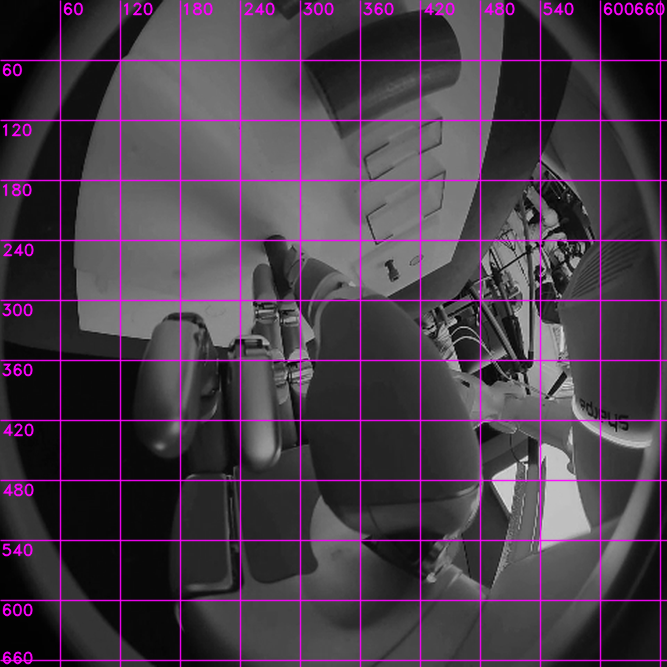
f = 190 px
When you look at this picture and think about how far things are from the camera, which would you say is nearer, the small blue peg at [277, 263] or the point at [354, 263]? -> The small blue peg at [277, 263]
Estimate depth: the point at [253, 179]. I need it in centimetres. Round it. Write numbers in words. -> Nine centimetres
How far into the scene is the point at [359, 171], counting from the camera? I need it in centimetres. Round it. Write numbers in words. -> Eleven centimetres
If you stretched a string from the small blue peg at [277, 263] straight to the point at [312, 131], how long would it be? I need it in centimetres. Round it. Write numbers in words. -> Seven centimetres
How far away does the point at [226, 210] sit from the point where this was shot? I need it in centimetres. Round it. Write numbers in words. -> Ten centimetres
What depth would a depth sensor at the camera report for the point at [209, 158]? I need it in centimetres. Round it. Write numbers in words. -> Seven centimetres
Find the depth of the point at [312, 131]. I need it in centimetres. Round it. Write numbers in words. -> Eight centimetres
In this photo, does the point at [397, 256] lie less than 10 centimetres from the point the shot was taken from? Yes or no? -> No
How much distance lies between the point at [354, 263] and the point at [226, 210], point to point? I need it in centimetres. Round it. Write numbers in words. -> Fourteen centimetres
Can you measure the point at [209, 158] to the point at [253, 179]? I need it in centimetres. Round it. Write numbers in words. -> Three centimetres
